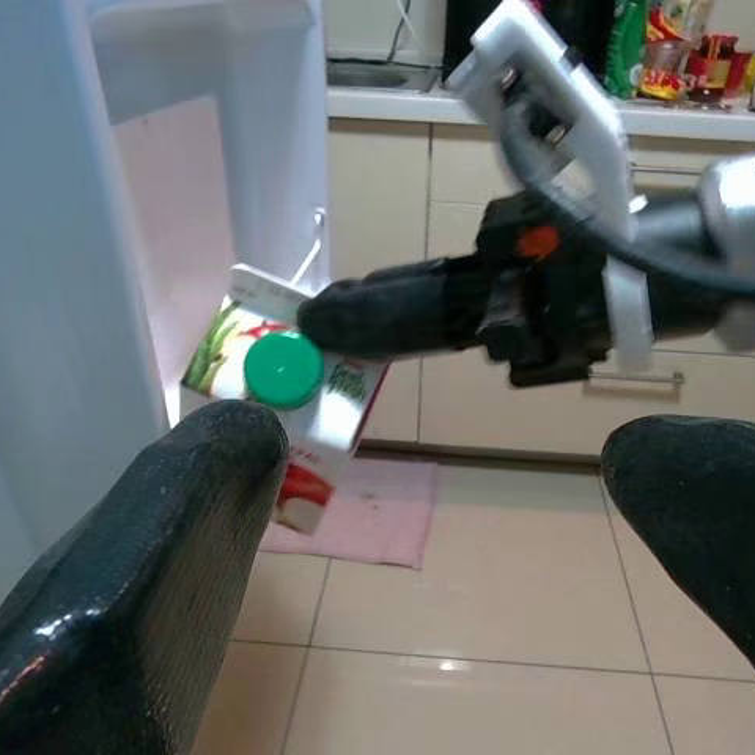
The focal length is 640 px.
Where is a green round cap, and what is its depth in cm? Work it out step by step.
Location: (283, 365)
Endpoints: (244, 371), (323, 371)
Span in the image = 323 - 244 = 79 px
Real span: about 2.6 cm
Distance from the camera = focal length * real span / span in the image = 640 * 2.6 / 79 = 21.1 cm
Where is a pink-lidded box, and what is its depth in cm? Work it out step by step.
Location: (255, 354)
Endpoints: (192, 361), (360, 437)
Span in the image = sqrt((360 - 192)^2 + (437 - 361)^2) = 184 px
Real span: about 6.6 cm
Distance from the camera = focal length * real span / span in the image = 640 * 6.6 / 184 = 23.0 cm
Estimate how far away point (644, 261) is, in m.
0.17
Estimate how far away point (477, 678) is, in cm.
90.7
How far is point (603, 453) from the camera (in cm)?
10.9
